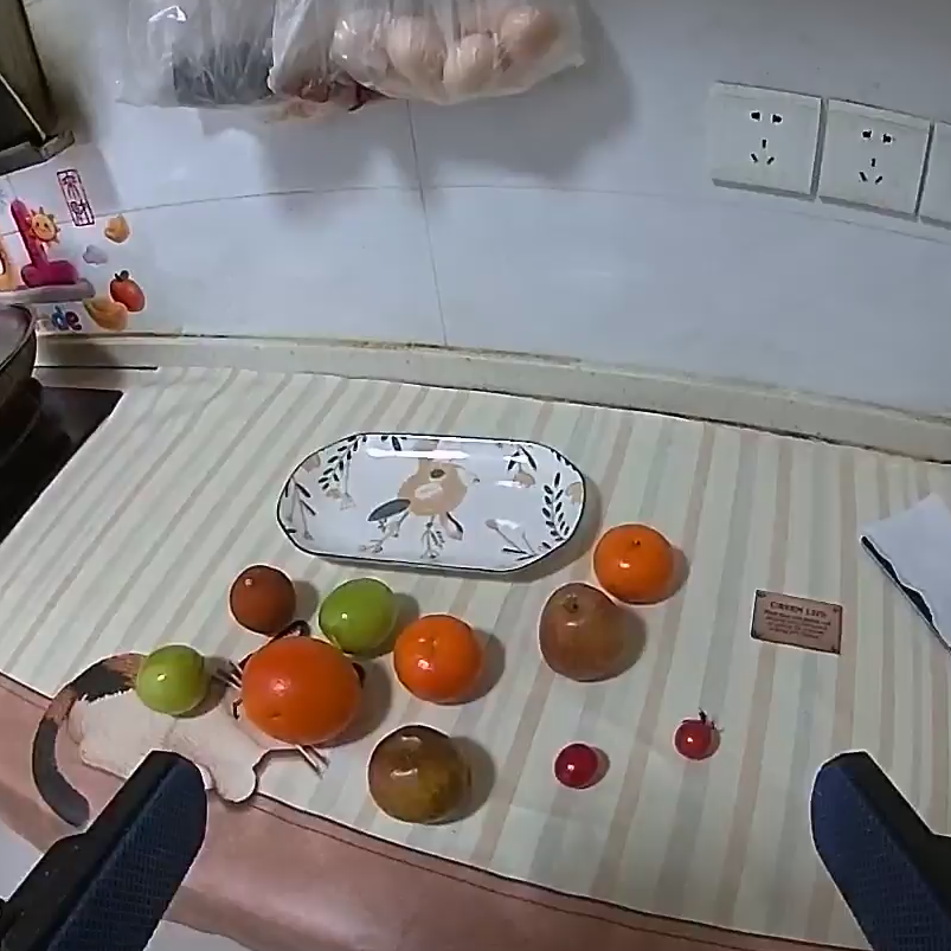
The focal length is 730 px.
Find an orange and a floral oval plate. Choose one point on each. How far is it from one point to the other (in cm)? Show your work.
Orange: pixel (437, 650), depth: about 51.1 cm
Floral oval plate: pixel (397, 500), depth: about 67.2 cm
Difference across the image: about 12.8 cm
Depth difference = 67.2 - 51.1 = 16.1 cm
Distance = sqrt(difference across the image^2 + depth difference^2) = sqrt(12.8^2 + 16.1^2) = 20.6 cm
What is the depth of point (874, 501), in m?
0.633
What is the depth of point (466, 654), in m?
0.514
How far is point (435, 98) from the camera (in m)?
0.487
